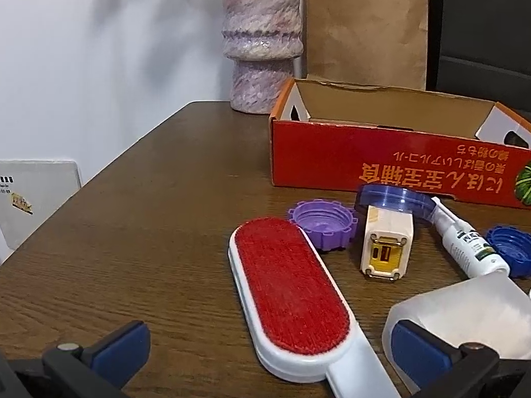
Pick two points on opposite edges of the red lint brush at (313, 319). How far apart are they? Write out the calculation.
Real size ~ 5.5 cm
Edge pixels: (256, 352), (345, 301)
Size in the image = sqrt((345 - 256)**2 + (352 - 301)**2) = 103 px
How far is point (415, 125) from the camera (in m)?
0.530
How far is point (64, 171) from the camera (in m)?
0.856
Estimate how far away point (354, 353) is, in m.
0.178
